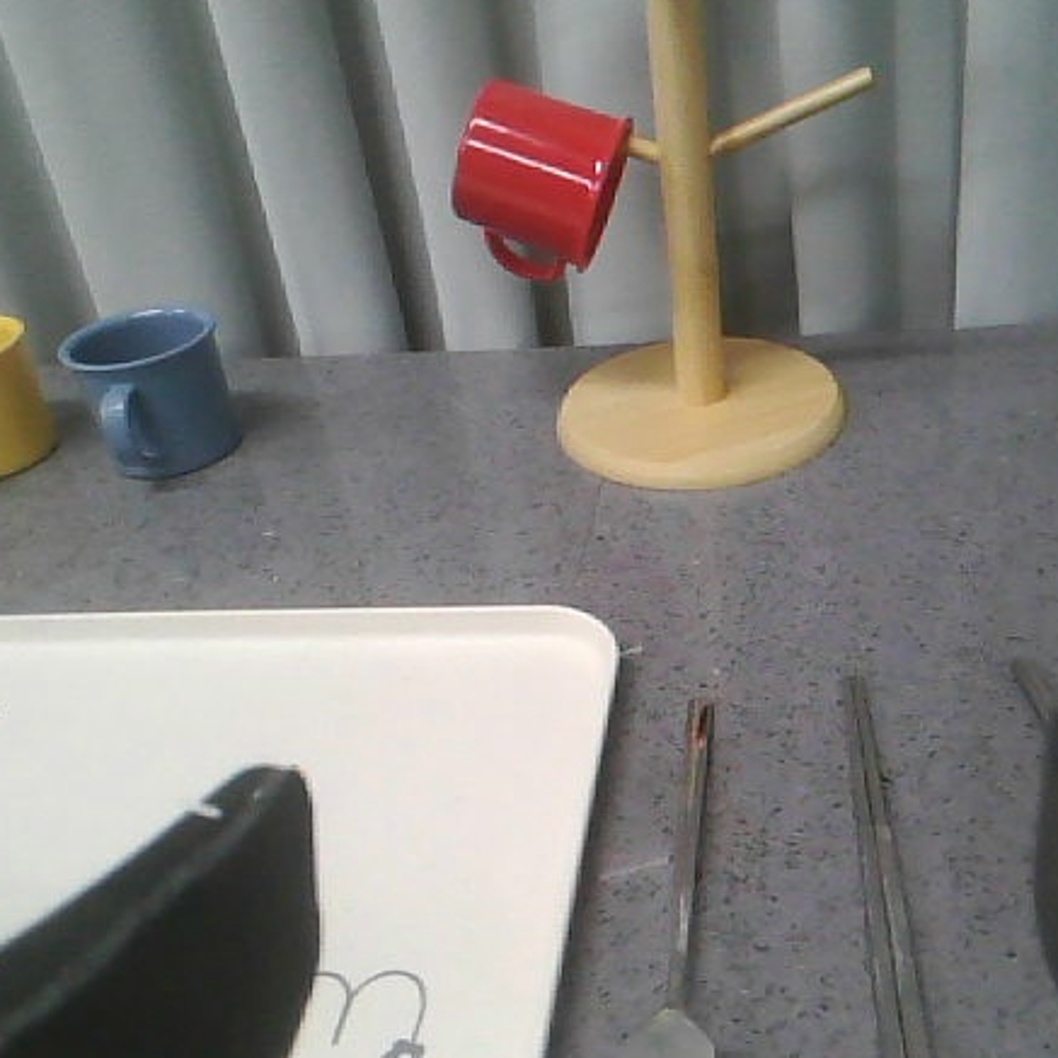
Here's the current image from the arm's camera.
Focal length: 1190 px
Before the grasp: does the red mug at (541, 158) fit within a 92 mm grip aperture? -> yep
